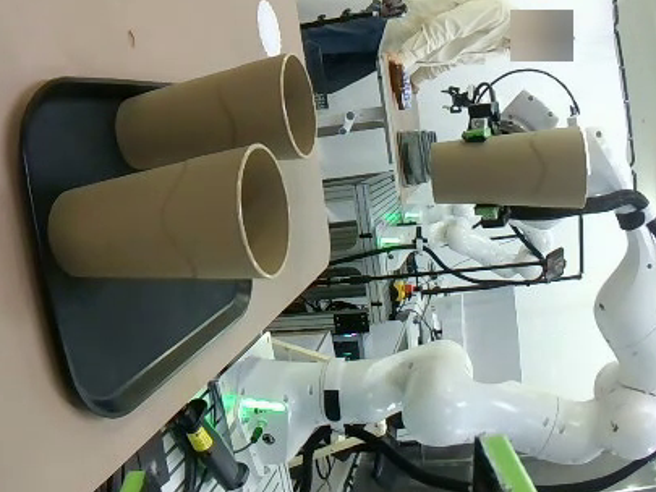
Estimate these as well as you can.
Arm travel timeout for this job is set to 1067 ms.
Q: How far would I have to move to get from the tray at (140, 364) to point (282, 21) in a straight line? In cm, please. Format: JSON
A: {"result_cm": 69.2}
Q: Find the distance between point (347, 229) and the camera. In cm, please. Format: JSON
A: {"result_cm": 248.5}
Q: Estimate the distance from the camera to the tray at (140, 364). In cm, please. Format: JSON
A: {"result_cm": 49.8}
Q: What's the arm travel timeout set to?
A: The arm travel timeout is 1067 ms.
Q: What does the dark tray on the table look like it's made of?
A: It looks like black molded plastic.
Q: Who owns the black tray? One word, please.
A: Unknown
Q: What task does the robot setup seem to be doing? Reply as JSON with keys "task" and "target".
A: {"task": "moving brown cups to or from a tray", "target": "black tray"}
